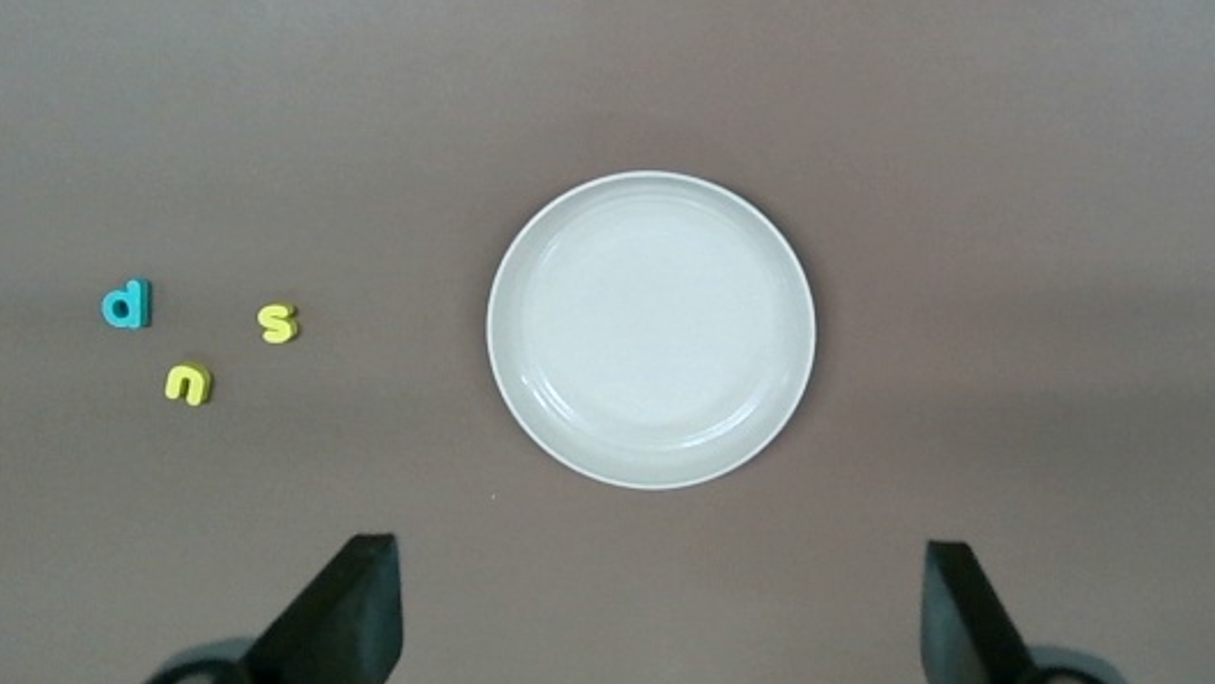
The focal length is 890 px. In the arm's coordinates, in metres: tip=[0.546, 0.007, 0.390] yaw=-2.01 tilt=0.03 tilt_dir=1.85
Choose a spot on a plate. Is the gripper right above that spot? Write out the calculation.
Plate: pixel (647, 307)
Going straight down, the gripper lands at: (720, 246)
Gap right in the image ≈ -0.045 m
Gap up in the image ≈ -0.038 m
Image right, in the arm's axes = (cos(yaw), sin(yaw)) = (cos(-2.01), sin(-2.01)) = (-0.425, -0.905)
Image up, in the arm's axes = (-sin(yaw), cos(yaw)) = (0.905, -0.425)
Move = gap right · image right + gap up · image up = -0.045 · (-0.425, -0.905) + (-0.038) · (0.905, -0.425) = (-0.015, 0.057) m
New position = tip + move = (0.546, 0.007) + (-0.015, 0.057) = (0.531, 0.064) m
Distance to move = √((-0.015)² + 0.057²) = 0.059 m
Lined up (within 0.02 m)? 0.059 ≥ 0.02, so no
